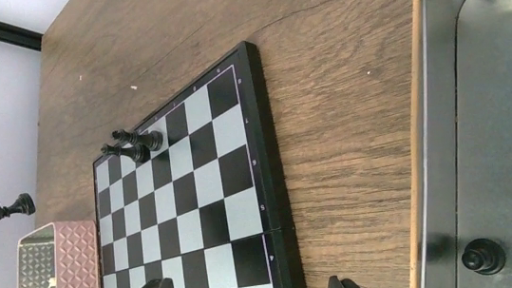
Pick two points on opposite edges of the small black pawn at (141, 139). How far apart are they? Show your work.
Actual size: about 4.2 cm
Endpoints: (115, 139), (162, 140)
Size in the image = sqrt((162 - 115)^2 + (140 - 139)^2) = 47 px
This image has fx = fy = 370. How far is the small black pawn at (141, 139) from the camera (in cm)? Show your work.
Depth = focal length * actual size / size in the image = 370 * 4.2 / 47 = 33.1 cm
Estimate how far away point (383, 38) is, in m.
0.212
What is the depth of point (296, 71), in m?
0.257
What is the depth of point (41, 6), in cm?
69.6
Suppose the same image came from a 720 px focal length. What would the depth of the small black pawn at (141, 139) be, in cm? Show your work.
Depth = focal length * actual size / size in the image = 720 * 4.2 / 47 = 64.3 cm
